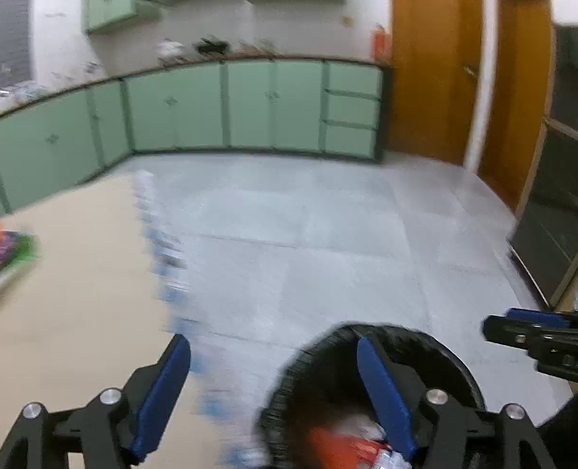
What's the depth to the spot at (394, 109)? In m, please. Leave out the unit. 2.36
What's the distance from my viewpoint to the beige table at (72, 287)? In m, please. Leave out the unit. 0.22
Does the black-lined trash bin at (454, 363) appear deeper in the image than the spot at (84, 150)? no
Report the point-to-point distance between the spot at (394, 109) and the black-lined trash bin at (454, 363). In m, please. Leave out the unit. 2.48
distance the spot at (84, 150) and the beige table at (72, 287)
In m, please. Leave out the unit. 2.11
